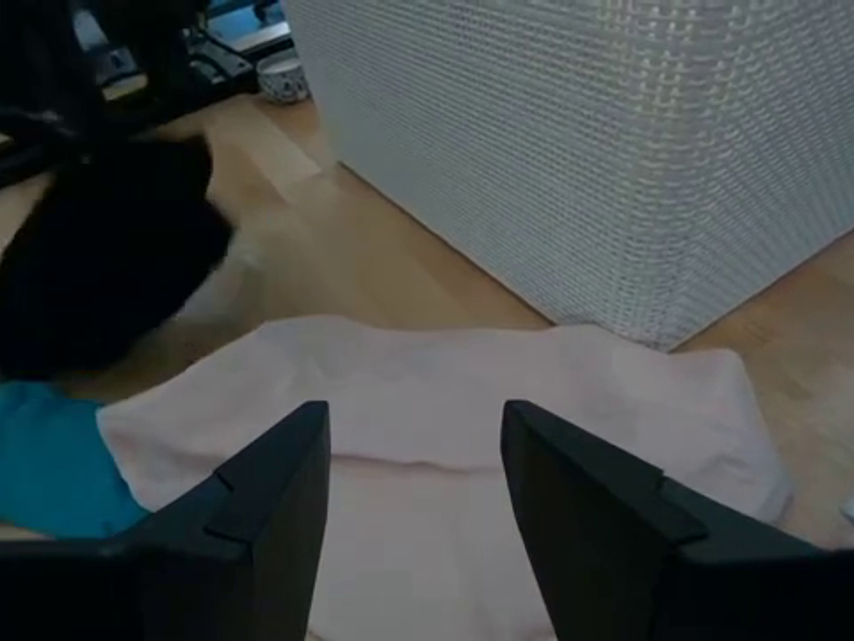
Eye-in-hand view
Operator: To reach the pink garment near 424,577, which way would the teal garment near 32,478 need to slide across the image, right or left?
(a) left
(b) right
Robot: b
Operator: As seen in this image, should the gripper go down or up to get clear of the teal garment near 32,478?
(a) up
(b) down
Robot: a
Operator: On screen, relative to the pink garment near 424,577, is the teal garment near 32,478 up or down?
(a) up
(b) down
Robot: a
